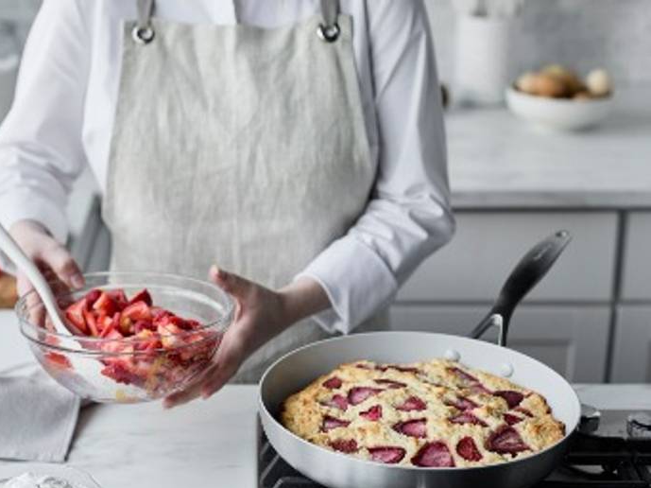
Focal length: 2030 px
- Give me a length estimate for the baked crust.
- around 0.25 meters
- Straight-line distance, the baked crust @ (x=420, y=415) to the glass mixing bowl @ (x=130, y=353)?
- around 0.26 meters
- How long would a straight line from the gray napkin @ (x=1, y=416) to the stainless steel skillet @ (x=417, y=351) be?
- around 0.40 meters
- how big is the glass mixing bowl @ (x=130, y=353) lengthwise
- around 0.18 meters
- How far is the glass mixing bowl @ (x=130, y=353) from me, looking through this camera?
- around 1.80 meters
